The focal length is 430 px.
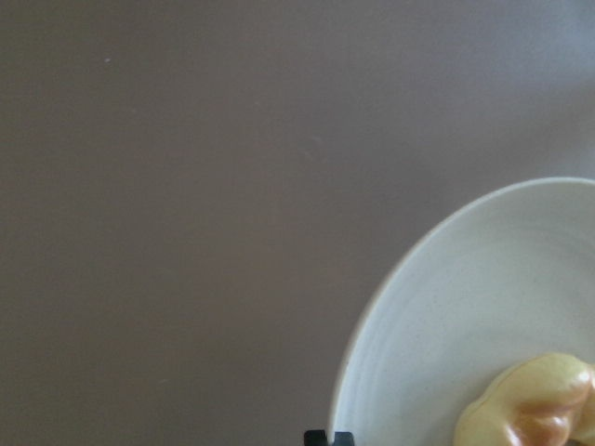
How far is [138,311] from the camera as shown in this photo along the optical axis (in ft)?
0.623

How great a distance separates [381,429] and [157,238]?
12.4cm

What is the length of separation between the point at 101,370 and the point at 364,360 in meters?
0.112

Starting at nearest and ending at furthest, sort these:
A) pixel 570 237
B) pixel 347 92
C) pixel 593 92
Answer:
pixel 570 237 → pixel 347 92 → pixel 593 92

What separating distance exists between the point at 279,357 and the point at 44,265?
0.367 ft

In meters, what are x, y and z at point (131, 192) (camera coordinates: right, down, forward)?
(-0.073, -0.014, 0.190)

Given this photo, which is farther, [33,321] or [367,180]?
[367,180]

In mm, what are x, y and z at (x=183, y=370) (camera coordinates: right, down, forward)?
(-52, 66, 196)

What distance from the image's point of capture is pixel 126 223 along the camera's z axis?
18.9cm

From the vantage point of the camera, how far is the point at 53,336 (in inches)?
7.08

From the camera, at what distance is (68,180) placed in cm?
18.2

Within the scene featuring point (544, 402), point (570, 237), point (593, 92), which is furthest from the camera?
point (593, 92)

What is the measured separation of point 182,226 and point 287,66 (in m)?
0.092

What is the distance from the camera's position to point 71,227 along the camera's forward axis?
18.2 centimetres

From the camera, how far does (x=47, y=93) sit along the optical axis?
17.8cm

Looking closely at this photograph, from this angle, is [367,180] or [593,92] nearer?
[367,180]

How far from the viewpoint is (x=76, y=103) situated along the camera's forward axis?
0.182 m

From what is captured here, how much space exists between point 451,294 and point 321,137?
97 millimetres

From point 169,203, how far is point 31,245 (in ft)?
0.189

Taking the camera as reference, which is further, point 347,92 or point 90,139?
point 347,92

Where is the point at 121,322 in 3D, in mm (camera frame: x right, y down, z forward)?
(-77, 42, 188)

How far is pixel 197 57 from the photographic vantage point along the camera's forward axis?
0.197 m

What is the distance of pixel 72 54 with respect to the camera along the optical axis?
0.181 meters
